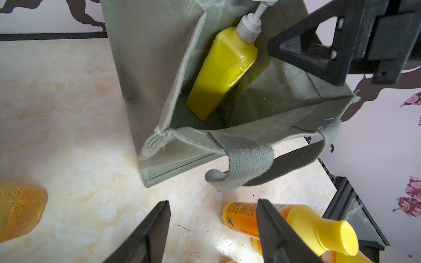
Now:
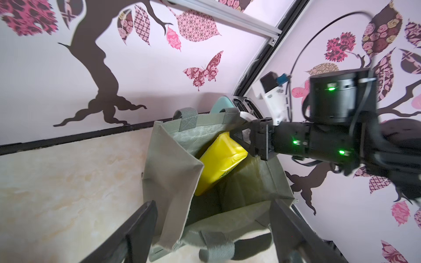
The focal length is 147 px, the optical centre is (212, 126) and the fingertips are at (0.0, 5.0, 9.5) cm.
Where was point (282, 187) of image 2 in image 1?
[328, 86]
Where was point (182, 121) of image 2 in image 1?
out of view
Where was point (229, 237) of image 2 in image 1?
[262, 141]
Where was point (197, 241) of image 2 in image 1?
[204, 141]
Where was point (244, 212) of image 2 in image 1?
[270, 121]
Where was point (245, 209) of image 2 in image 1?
[270, 118]
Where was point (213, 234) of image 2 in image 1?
[231, 138]
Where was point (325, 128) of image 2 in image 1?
out of view
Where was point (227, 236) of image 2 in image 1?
[255, 141]
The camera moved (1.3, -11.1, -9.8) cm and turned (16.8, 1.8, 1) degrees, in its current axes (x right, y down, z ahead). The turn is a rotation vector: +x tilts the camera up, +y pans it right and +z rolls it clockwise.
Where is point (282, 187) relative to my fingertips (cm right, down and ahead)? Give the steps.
Same point in image 1: (328, 86)
Lens distortion: small, but non-square pixels can throw off triangulation
Depth by eye ≈ 30.0 cm
Right of the camera ≈ 14.3 cm
Down from the camera ≈ 11.8 cm
From the fingertips = (right, down, depth) - fingertips = (14.3, 11.8, 30.0) - (0.0, 5.0, 9.5) = (14.3, 6.8, 20.5) cm
Would the fingertips close on that exact spot? no
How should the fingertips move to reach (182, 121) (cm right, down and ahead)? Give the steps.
Same point in image 1: out of view, so can't triangulate
Depth by eye ≈ 27.7 cm
Right of the camera = (x - centre x) * depth / focal length = (182 - 212) * 27.7 / 147 = -5.7 cm
Down from the camera = (y - centre y) * depth / focal length = (121 - 126) * 27.7 / 147 = -0.9 cm
From the fingertips = (right, down, depth) - fingertips = (-5.7, -0.9, 27.7) - (0.0, 5.0, 9.5) = (-5.7, -5.9, 18.2) cm
Would the fingertips close on that exact spot? no
